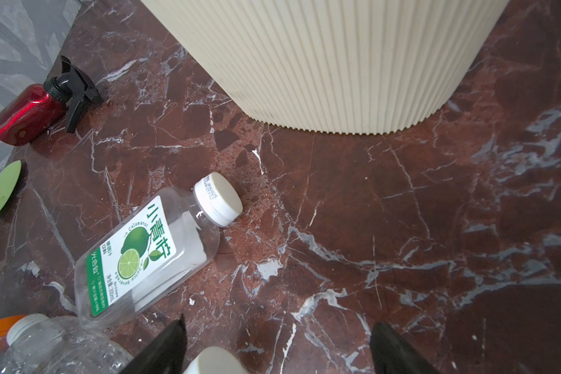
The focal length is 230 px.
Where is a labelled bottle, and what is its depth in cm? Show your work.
Pixel: (162, 244)
Opposite edges: (77, 313), (232, 187)
Apparent size = sqrt((232 - 77)^2 + (313 - 187)^2) = 200 px
Actual size: about 16.0 cm
Distance from the camera = focal length * actual size / apparent size = 230 * 16.0 / 200 = 18.4 cm
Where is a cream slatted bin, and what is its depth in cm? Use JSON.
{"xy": [329, 66], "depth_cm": 11.9}
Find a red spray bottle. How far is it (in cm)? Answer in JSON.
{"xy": [39, 106], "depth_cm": 34.2}
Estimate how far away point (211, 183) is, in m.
0.17
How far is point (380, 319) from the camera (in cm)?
14.6
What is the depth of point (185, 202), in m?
0.18
